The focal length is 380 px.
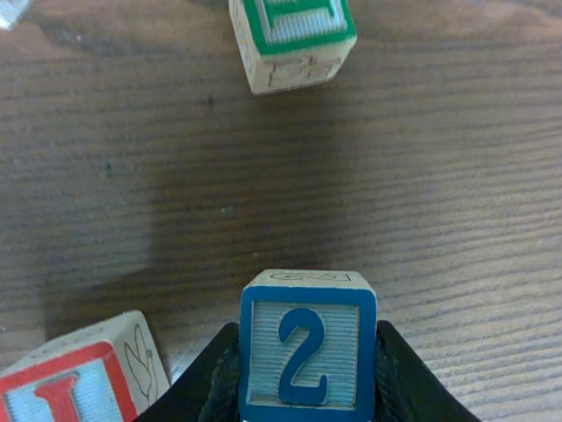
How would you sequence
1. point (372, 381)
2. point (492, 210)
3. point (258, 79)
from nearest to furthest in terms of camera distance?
point (372, 381), point (258, 79), point (492, 210)

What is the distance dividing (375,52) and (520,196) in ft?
0.250

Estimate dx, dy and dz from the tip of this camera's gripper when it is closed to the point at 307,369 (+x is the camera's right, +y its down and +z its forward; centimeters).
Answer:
(0.2, 0.0, -1.4)

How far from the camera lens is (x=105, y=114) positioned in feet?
0.399

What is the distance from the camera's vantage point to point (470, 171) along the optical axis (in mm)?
136

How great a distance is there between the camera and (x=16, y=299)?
0.117m

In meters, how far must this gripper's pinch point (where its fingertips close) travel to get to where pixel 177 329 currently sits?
0.046

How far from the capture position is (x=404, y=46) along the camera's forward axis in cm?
13.4

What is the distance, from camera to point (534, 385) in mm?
137

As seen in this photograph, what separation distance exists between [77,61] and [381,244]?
0.376ft

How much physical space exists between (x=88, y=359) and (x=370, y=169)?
100 millimetres

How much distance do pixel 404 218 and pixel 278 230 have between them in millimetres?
45

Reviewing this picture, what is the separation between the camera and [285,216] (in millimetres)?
128

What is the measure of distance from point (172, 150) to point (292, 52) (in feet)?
0.164

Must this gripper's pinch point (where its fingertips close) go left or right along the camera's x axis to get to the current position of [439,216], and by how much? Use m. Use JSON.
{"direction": "right", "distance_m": 0.053}

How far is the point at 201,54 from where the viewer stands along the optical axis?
126mm

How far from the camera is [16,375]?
0.292ft

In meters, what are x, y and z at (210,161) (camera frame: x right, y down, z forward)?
(-0.023, -0.016, 0.125)

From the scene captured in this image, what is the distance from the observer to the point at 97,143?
121 mm

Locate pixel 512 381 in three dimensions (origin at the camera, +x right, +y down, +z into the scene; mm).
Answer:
(86, 63, 136)

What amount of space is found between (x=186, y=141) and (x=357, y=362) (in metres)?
0.085

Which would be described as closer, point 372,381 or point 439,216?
point 372,381

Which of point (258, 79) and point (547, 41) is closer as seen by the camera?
point (258, 79)

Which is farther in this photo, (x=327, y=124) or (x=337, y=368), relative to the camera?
(x=327, y=124)

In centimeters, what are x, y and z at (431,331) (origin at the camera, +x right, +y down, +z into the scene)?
(5.4, 4.3, 13.3)

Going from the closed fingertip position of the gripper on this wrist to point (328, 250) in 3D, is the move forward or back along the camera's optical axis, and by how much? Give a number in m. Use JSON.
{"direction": "forward", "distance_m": 0.034}

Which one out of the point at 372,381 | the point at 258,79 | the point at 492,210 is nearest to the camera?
the point at 372,381
